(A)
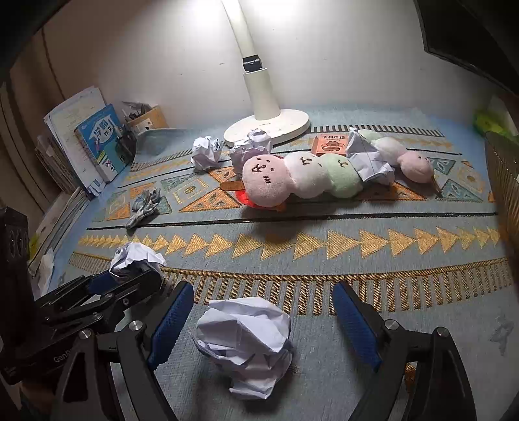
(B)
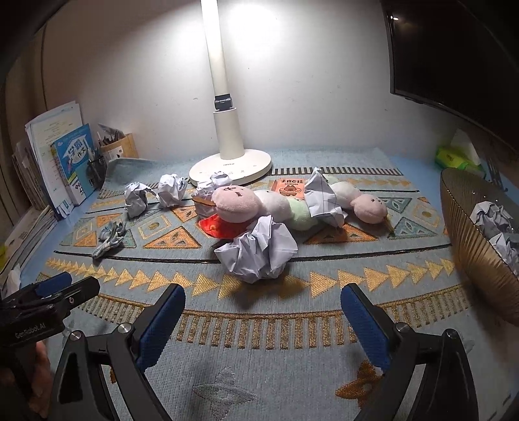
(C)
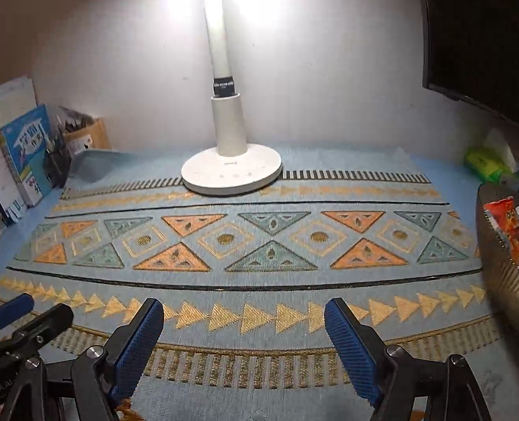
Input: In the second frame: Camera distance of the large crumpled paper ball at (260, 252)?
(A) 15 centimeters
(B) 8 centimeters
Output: A
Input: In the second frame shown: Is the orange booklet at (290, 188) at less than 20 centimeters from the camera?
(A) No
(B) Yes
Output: A
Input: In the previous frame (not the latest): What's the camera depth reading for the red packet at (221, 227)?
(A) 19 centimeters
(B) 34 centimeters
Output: A
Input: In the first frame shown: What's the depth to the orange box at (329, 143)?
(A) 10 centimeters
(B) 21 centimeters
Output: B
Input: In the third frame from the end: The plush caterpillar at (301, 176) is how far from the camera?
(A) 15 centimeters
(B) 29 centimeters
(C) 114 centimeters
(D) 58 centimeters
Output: A
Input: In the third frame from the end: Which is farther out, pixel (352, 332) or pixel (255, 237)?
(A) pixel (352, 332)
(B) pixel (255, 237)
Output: B
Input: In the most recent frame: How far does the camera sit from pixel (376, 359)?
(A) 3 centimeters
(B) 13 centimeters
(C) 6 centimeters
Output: C
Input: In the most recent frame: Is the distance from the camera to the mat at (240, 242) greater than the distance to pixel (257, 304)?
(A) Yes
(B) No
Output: A
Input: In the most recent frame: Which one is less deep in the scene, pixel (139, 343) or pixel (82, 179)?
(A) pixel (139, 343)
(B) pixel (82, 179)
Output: A
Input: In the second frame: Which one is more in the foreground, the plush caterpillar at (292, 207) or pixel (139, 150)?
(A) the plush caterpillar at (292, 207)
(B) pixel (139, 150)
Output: A
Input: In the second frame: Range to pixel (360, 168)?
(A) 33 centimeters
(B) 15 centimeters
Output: A
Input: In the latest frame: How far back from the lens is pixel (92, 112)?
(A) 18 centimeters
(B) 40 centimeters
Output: B
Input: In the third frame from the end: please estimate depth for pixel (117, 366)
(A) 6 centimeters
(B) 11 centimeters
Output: B
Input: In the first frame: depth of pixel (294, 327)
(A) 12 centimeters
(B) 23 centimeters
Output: A
